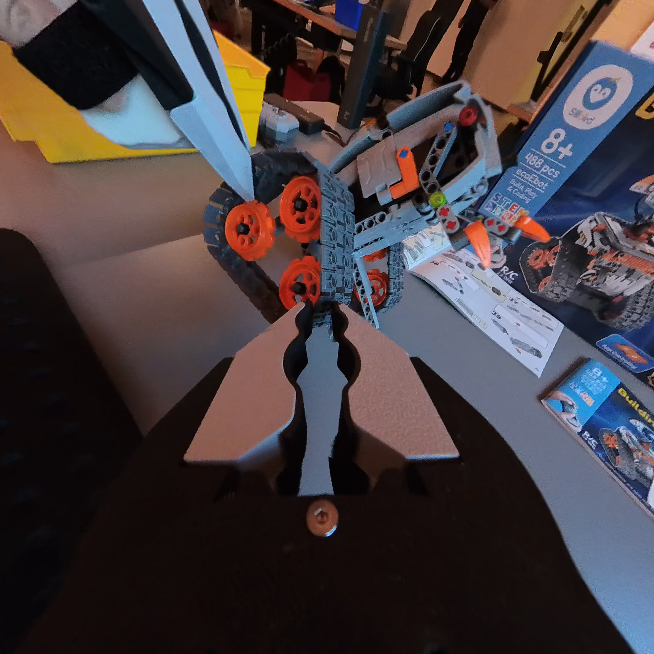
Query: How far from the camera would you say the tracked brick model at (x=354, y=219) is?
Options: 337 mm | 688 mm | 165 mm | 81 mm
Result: 165 mm
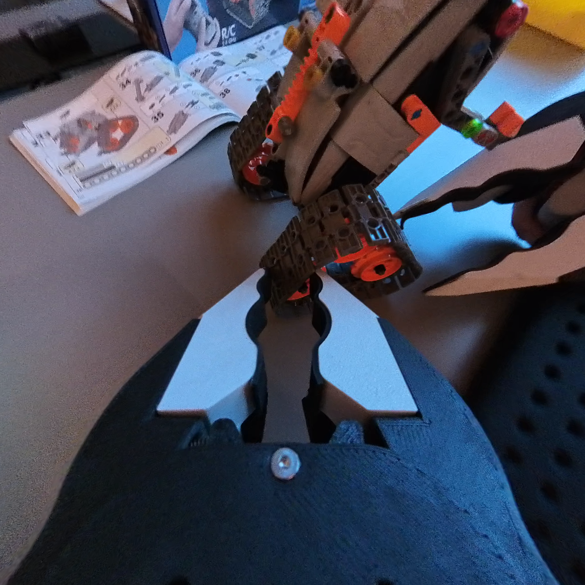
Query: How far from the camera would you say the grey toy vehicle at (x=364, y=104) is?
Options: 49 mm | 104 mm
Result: 104 mm
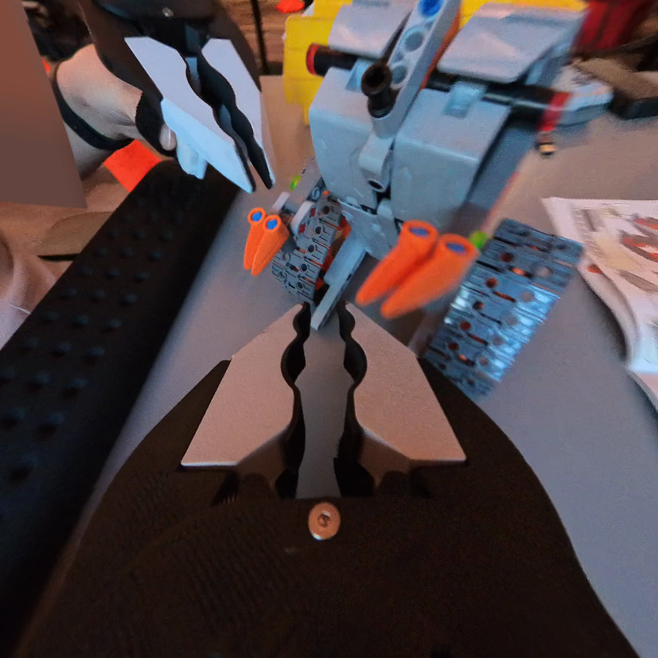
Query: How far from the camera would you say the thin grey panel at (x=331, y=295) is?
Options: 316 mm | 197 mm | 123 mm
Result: 197 mm
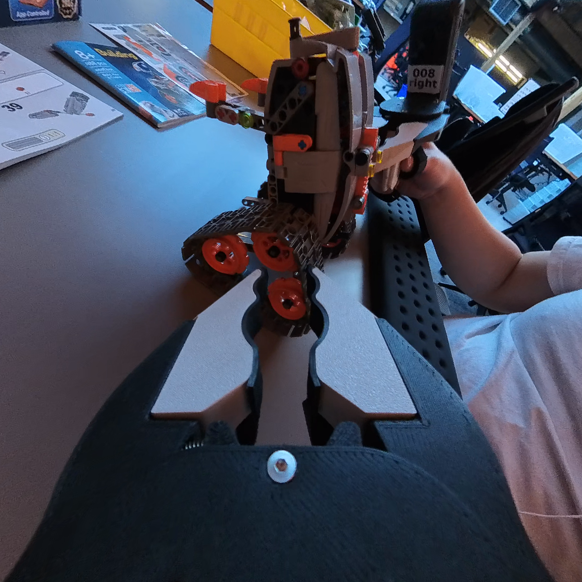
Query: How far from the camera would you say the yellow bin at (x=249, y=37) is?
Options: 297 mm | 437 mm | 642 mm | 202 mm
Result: 437 mm
